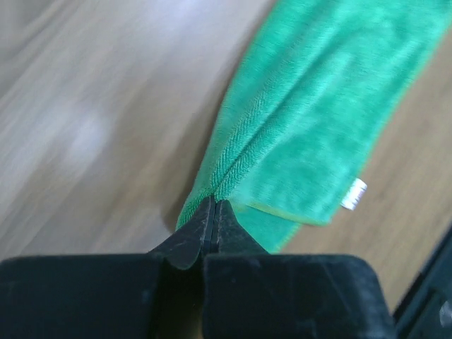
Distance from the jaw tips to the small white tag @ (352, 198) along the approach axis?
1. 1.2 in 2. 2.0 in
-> 2
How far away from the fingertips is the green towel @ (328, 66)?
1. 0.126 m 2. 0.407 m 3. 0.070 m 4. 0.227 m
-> 1
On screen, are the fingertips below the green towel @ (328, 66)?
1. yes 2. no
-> 1
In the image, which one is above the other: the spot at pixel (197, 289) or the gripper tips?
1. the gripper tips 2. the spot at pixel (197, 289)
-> 1
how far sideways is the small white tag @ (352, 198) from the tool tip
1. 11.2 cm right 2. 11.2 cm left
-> 1
